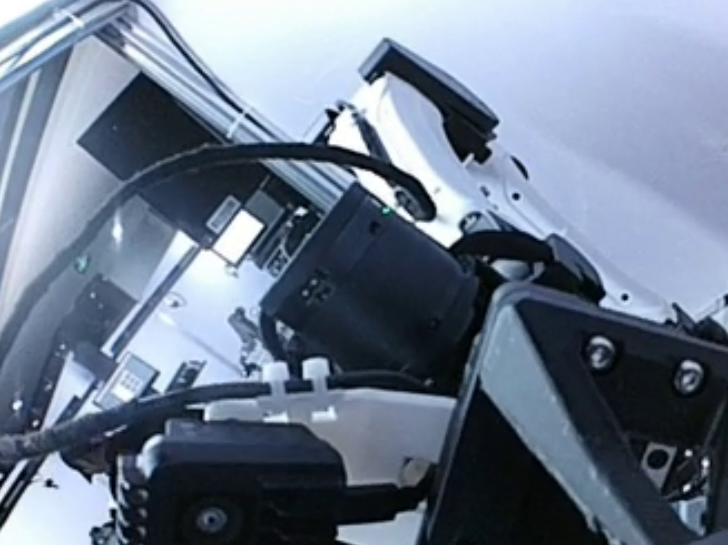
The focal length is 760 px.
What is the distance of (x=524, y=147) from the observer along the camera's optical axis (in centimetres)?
73.6

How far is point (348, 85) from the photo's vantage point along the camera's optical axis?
76.1 cm

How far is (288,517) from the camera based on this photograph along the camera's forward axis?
0.567 ft

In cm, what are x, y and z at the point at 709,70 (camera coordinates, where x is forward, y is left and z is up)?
(60.6, -29.7, 18.7)

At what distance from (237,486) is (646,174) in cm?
63.2

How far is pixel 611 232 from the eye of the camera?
2.502ft

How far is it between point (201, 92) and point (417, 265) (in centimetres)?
63.3

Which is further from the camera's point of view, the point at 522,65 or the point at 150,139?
the point at 150,139

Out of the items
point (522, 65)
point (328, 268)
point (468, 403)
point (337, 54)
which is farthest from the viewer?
point (337, 54)

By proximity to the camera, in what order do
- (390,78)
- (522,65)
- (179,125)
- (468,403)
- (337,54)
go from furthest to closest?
(179,125), (337,54), (522,65), (390,78), (468,403)

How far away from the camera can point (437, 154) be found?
433mm

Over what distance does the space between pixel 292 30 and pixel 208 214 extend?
12.44 inches

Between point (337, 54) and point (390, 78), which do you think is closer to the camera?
point (390, 78)

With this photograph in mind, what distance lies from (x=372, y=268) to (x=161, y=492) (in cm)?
10.9

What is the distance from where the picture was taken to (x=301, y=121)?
0.811 meters

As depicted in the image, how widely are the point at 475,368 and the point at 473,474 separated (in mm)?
26

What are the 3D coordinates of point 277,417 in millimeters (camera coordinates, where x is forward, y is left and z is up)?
(191, 23, -37)

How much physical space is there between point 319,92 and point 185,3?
0.175 m

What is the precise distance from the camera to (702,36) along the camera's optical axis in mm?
590

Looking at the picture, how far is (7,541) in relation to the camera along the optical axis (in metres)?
3.106

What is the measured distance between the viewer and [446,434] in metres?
0.201

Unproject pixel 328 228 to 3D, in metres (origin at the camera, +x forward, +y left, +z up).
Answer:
(0.243, 0.011, 0.014)

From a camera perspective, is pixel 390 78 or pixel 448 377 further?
pixel 390 78
